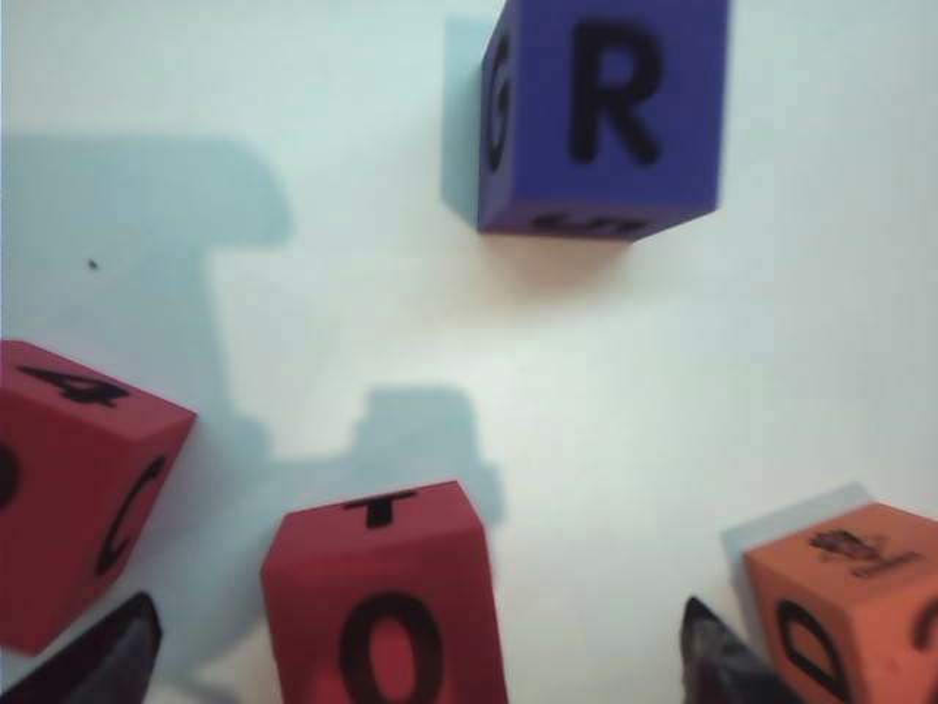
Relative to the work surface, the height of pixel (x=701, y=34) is 5.1 centimeters.
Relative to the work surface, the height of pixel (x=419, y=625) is 5.0 centimeters.
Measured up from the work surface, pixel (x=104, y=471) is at 5.0 centimeters.
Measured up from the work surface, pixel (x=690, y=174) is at 5.1 centimeters.
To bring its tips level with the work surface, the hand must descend 10.5 centimeters.
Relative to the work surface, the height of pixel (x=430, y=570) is 5.0 centimeters.
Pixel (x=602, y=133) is 5.1 centimeters above the work surface.
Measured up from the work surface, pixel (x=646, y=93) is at 5.1 centimeters.
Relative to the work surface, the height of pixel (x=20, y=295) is 0.0 centimeters.
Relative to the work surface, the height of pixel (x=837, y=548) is 2.0 centimeters.
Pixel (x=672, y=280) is 0.0 centimeters above the work surface.
